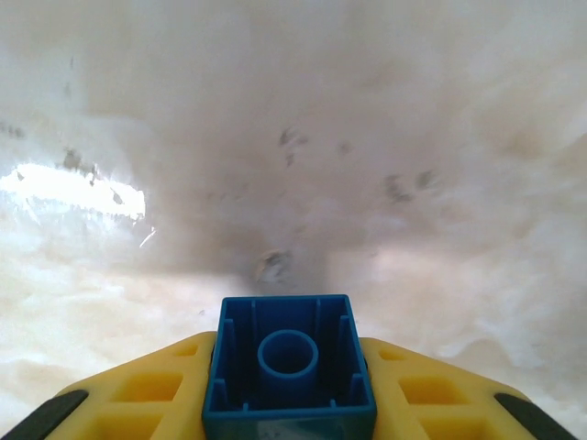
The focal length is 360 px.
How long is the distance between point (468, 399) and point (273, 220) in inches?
2.64

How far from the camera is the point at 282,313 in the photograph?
0.091 metres

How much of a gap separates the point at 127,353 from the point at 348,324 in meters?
0.082

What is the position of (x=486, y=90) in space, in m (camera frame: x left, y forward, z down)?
(-0.057, 0.102, -0.038)

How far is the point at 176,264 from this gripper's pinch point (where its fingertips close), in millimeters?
44

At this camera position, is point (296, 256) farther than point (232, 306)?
Yes

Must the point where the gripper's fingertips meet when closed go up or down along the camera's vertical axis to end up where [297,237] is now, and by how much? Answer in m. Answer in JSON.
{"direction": "up", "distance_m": 0.030}

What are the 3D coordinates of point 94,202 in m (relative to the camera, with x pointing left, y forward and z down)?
(0.052, 0.097, -0.006)

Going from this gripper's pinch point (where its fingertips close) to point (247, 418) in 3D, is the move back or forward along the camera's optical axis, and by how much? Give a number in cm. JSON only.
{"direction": "back", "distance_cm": 2.9}

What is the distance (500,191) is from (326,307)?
7.5cm

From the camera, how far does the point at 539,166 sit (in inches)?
4.65

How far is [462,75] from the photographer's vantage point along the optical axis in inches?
3.91

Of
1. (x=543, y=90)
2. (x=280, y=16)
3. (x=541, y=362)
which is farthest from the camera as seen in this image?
(x=541, y=362)

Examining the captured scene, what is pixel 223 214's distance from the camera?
10.5 cm

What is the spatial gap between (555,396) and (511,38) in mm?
186

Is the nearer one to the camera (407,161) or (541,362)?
(407,161)

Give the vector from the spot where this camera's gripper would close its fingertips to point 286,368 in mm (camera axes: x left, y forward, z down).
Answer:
(1, -4, 2)

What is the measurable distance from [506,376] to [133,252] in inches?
6.93

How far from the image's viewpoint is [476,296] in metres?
0.141

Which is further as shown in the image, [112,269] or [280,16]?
[112,269]

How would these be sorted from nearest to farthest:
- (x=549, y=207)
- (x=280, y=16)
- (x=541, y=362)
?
1. (x=280, y=16)
2. (x=549, y=207)
3. (x=541, y=362)

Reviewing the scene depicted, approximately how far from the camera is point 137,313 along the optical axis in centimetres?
11.6

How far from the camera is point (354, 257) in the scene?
0.121 meters

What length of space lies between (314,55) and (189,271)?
7.2 cm

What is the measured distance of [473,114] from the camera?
0.105 metres

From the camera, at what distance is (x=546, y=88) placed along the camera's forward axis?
106mm

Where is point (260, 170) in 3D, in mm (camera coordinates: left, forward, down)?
(8, 101, -15)
